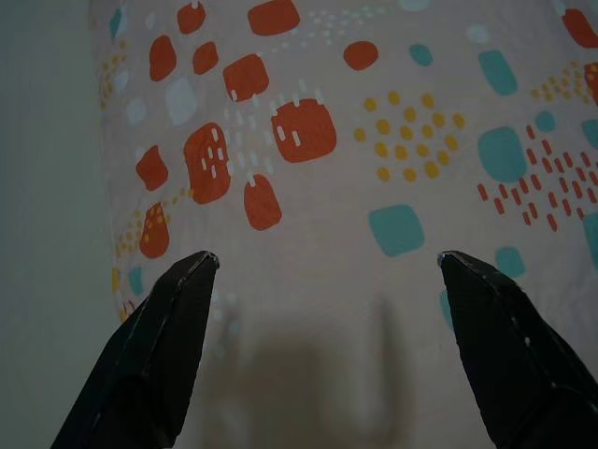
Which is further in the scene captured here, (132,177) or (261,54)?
(132,177)

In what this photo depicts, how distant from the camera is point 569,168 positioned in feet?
0.707

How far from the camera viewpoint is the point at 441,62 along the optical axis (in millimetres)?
220

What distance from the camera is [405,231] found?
198mm

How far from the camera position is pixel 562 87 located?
228mm

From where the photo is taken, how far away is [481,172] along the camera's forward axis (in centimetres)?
20.7

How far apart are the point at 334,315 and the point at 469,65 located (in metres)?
0.165

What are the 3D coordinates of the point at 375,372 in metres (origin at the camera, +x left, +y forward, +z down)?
(-0.037, 0.192, 0.077)

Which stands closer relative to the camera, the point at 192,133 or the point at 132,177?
the point at 192,133

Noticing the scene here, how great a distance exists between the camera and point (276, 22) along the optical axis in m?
0.231

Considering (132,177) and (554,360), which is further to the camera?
(132,177)

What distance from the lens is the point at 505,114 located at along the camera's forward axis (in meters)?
0.217

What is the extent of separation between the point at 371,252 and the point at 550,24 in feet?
0.631

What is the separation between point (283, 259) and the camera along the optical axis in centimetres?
20.2

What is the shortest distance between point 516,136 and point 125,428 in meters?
0.230

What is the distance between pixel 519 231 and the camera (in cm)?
20.5

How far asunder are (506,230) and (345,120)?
10.6 centimetres

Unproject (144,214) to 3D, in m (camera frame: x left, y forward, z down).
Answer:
(0.104, 0.247, -0.005)

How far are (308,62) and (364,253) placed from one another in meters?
0.114

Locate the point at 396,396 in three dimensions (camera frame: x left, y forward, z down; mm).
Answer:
(-48, 192, 89)

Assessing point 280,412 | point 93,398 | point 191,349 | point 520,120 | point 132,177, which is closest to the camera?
point 93,398

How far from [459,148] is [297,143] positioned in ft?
0.292

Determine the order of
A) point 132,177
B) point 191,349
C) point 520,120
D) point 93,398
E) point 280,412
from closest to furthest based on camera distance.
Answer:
point 93,398 → point 191,349 → point 280,412 → point 520,120 → point 132,177
